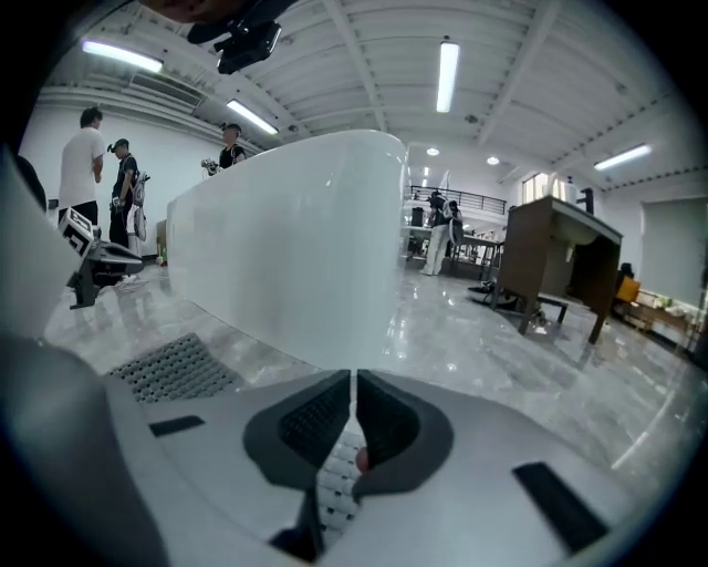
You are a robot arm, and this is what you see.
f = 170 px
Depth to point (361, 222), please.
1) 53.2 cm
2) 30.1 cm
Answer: 2) 30.1 cm
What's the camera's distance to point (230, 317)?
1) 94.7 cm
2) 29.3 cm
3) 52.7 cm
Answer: 3) 52.7 cm
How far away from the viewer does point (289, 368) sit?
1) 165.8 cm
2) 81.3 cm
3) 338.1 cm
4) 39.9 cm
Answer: 4) 39.9 cm
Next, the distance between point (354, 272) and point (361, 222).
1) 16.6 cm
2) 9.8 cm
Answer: 2) 9.8 cm
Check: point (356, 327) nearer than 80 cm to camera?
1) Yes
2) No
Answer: 1) Yes
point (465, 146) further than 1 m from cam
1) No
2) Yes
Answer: 2) Yes
